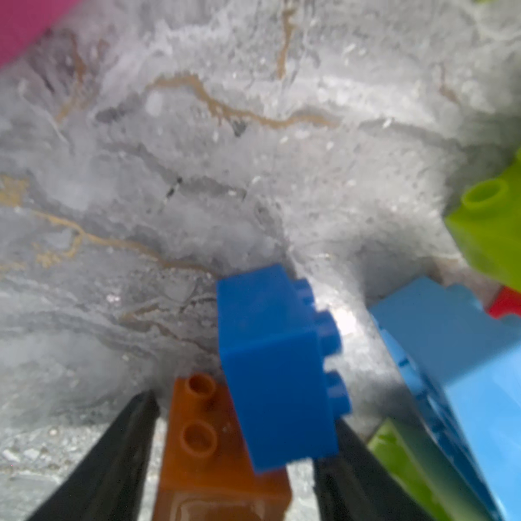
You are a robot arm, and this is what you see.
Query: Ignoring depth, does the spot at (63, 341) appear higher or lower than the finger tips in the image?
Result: higher
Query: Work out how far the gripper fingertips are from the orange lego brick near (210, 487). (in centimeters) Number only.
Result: 3
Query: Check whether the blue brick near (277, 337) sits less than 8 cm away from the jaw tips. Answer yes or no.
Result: yes
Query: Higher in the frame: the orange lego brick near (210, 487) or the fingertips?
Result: the fingertips
